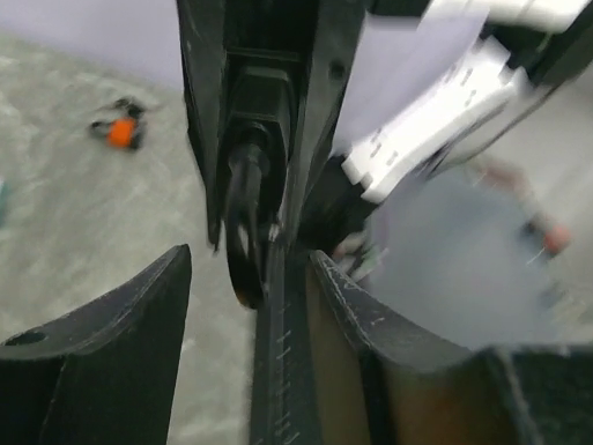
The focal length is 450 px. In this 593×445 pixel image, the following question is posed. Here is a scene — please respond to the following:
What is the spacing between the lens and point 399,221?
768mm

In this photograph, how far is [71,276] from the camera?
1.556 feet

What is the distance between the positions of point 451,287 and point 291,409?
1.158 feet

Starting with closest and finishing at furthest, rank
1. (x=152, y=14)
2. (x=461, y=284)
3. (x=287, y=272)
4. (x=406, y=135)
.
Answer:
(x=406, y=135) < (x=287, y=272) < (x=152, y=14) < (x=461, y=284)

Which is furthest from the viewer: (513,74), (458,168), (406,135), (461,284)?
(458,168)

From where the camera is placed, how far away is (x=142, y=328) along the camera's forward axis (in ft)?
0.30

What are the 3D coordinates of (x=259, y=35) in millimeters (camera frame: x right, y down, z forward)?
(-16, -82, 195)

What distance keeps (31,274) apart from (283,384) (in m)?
0.30

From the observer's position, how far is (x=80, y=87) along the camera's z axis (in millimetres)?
646

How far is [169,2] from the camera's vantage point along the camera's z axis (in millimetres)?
666

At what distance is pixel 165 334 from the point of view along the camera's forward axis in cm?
11.1

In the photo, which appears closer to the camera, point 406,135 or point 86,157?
point 406,135

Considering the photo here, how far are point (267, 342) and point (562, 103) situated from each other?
799 mm

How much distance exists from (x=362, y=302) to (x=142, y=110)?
0.65m

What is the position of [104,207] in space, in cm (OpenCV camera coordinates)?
(-23.7, -1.8, 54.3)

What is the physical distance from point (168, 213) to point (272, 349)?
0.709ft

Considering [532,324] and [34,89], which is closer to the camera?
[34,89]

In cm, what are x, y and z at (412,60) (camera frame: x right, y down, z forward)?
(19.3, -27.2, 76.1)

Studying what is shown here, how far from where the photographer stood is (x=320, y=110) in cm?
18.7

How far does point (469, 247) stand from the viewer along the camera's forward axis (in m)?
0.81

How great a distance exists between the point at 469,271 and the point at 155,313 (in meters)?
0.74

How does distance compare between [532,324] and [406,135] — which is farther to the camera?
[532,324]

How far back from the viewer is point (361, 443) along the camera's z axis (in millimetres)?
68
